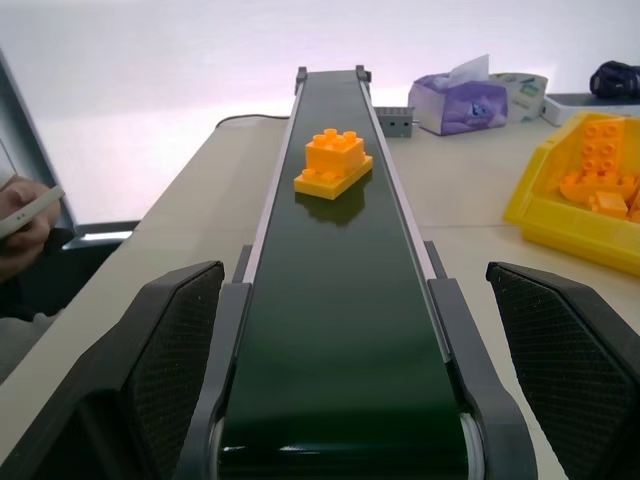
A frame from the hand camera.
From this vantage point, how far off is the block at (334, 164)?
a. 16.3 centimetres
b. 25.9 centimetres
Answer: b
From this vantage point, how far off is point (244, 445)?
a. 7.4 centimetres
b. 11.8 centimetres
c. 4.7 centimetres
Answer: b
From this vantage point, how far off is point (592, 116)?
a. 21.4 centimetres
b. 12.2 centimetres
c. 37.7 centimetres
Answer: c
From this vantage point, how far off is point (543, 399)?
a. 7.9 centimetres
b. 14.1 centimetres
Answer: a
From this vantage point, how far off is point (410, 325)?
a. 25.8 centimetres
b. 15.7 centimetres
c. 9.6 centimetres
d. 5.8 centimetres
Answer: b
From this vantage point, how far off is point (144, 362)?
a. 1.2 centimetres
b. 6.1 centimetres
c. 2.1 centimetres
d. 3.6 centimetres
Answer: b
